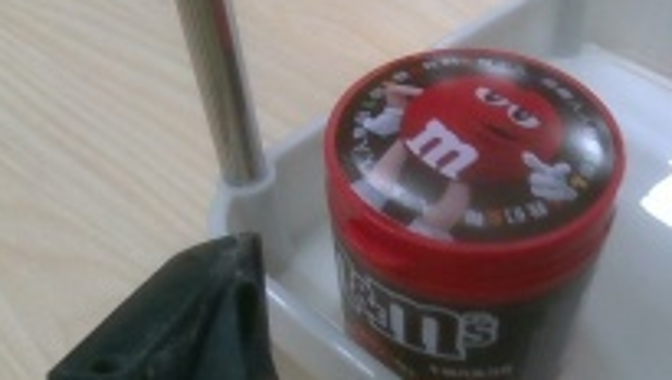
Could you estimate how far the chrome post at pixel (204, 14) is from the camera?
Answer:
16.3 cm
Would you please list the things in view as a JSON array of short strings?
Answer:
["M&M's container", "white tray", "metal post", "light wood-grain surface", "black gripper part"]
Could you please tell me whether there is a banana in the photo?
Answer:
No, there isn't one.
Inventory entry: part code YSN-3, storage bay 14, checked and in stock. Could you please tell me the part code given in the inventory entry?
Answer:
The part code is YSN-3.
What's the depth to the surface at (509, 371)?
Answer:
16.1 cm
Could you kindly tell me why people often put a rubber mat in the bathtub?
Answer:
A rubber mat helps keep people from slipping on the wet surface.
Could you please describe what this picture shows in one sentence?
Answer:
A round M&M's container with a red-rimmed lid sits in a white tray with a shiny metal post, above a light wood-grain surface, with a dark gripper part at the lower left.
